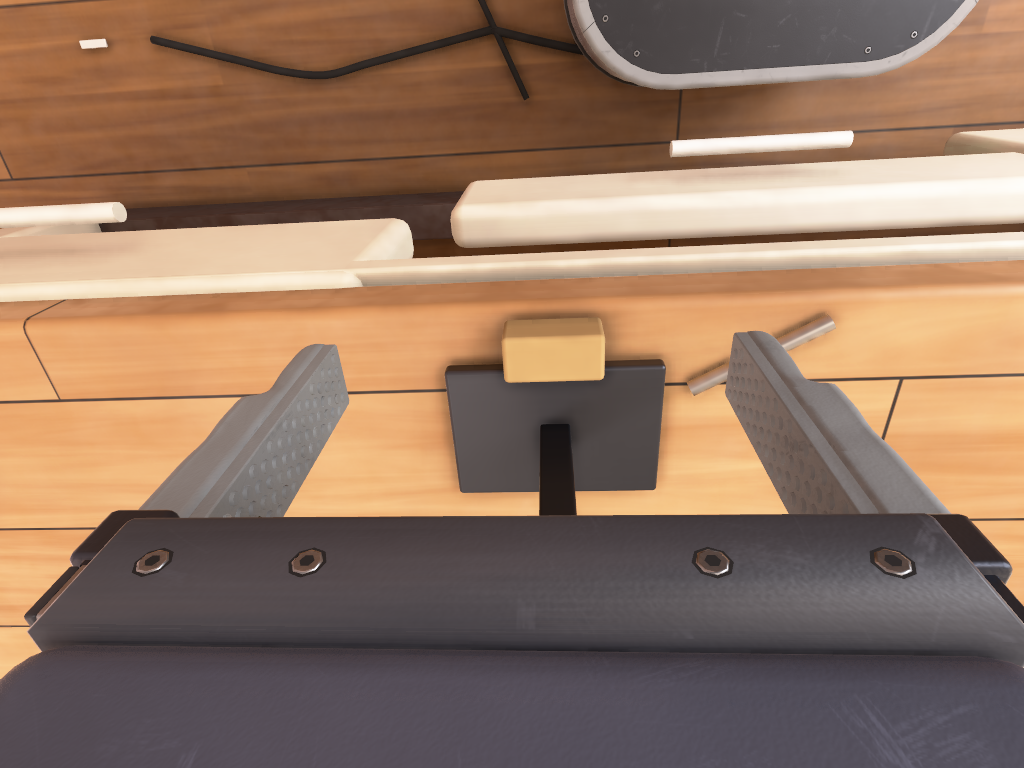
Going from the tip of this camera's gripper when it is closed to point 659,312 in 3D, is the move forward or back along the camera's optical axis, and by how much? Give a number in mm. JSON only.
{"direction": "forward", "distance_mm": 182}

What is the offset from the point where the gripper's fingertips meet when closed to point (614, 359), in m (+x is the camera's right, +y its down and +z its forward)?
(0.060, -0.011, 0.199)

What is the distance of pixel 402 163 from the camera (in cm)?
99.6

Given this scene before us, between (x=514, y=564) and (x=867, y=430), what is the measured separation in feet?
0.269

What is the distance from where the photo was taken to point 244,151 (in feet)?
3.276

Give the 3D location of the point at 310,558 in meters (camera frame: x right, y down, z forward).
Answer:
(-0.026, 0.022, 0.072)

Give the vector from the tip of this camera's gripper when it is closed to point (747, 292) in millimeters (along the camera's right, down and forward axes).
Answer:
(137, -51, 179)

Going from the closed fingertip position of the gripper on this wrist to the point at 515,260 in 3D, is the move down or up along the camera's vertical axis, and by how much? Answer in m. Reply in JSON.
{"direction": "up", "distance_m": 0.081}

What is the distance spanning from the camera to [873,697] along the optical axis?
5.2 cm

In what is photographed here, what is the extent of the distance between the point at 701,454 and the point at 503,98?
0.766 m

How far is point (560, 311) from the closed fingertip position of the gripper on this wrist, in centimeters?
19.1

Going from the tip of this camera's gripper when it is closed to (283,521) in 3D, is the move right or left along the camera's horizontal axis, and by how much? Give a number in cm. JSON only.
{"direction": "left", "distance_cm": 3.7}

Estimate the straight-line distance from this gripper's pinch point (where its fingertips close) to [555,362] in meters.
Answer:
0.170

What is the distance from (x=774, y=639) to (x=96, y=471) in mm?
507

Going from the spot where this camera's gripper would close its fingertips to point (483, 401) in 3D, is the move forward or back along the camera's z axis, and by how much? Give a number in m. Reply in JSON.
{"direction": "forward", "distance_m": 0.205}

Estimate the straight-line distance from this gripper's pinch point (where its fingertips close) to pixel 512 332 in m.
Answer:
0.172

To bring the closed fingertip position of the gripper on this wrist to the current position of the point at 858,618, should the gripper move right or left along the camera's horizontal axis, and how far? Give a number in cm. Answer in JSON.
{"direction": "right", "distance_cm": 3.1}

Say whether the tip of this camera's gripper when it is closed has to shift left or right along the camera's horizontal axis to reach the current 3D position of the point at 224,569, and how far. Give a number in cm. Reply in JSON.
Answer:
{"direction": "left", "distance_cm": 4.2}

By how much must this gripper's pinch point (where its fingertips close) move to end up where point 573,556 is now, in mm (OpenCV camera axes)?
(2, 26, -93)

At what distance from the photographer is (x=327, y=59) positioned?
923 mm
